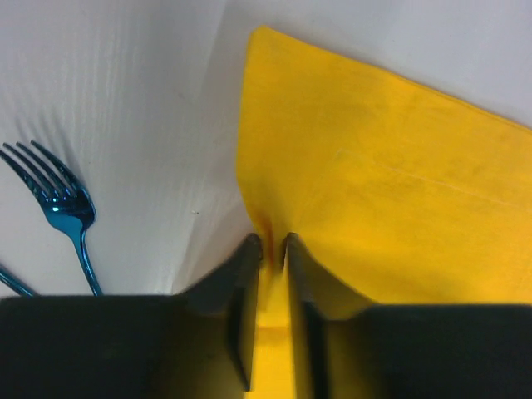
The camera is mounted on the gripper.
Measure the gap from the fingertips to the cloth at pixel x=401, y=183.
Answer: 2.9in
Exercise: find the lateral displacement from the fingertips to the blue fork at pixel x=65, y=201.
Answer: left by 4.0in
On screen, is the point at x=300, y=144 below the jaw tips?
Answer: no
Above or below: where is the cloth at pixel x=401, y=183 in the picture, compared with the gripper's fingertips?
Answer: above
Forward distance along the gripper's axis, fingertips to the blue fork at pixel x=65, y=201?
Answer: 0.8in
